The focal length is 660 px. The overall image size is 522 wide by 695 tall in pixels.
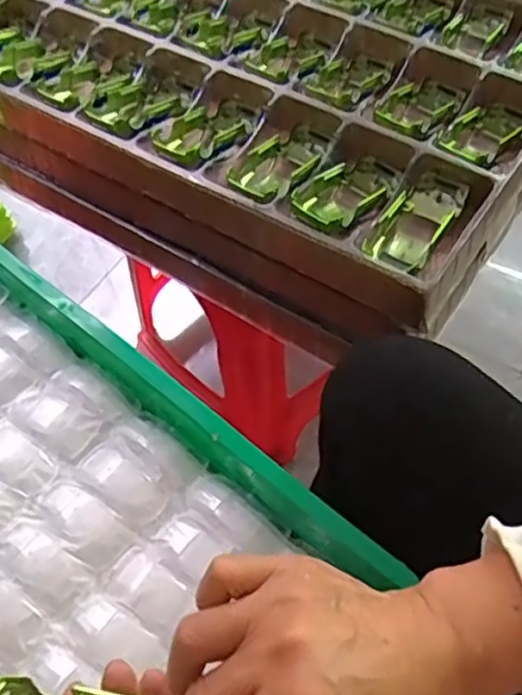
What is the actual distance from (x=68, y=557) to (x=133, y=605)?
6.0cm

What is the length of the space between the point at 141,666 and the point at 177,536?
0.097 m

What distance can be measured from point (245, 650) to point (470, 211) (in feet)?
1.534

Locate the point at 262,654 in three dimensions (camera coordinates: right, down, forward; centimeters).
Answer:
(0.1, 11.8, 25.6)

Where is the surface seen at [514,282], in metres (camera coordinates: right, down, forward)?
(0.490, -0.126, 1.253)

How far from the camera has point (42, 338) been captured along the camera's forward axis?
628 mm

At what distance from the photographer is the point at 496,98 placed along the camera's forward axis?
0.701m

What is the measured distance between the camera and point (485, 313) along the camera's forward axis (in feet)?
4.031

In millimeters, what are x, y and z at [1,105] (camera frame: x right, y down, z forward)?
(-279, -261, 726)

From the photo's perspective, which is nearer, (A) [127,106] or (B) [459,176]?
(B) [459,176]

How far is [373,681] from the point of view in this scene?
0.833ft

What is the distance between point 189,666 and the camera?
27.8 centimetres

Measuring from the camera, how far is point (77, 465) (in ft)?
1.805

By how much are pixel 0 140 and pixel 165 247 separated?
252 millimetres

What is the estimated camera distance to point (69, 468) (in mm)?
548

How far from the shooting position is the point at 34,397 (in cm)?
59.1

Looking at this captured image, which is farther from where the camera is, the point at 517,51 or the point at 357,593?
the point at 517,51

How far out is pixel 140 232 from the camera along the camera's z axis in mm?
723

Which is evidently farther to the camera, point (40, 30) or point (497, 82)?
point (40, 30)

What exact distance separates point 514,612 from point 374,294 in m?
0.331

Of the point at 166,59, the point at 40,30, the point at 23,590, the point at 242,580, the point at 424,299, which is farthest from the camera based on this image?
the point at 40,30

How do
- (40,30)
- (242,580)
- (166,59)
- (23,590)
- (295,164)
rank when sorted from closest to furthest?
(242,580) → (23,590) → (295,164) → (166,59) → (40,30)

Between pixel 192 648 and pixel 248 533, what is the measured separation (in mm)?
241
